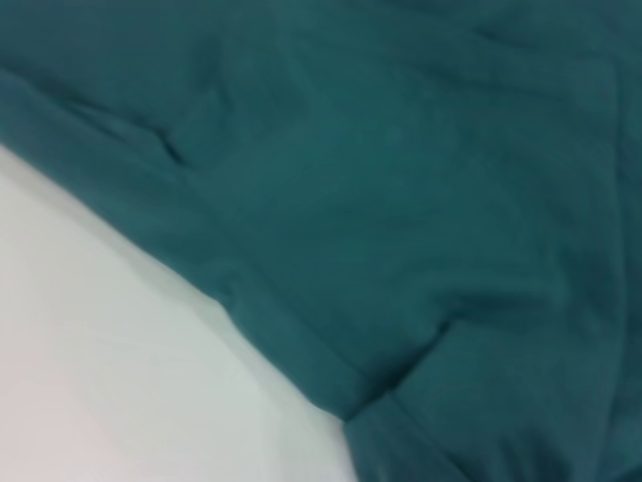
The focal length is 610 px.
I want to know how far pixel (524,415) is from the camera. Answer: It's 20.7cm away.
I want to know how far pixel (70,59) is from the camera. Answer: It's 26.4cm away.
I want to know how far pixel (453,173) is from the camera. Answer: It's 24.4cm away.
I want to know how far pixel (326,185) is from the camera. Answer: It's 23.4cm away.
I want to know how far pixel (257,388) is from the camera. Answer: It's 22.1cm away.
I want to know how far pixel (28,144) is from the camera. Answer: It's 24.6cm away.
